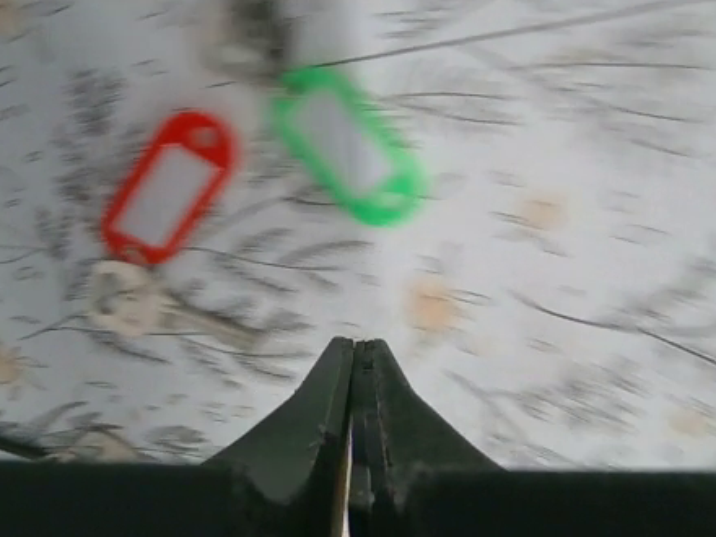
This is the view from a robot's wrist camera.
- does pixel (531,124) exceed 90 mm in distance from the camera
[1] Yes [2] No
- [1] Yes
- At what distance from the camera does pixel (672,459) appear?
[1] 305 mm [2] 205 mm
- [2] 205 mm
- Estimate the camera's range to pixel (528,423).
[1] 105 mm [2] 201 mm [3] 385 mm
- [2] 201 mm
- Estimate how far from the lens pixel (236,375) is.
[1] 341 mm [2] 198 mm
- [2] 198 mm
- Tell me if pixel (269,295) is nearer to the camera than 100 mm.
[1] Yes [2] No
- [2] No
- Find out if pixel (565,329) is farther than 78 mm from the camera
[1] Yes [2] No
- [1] Yes
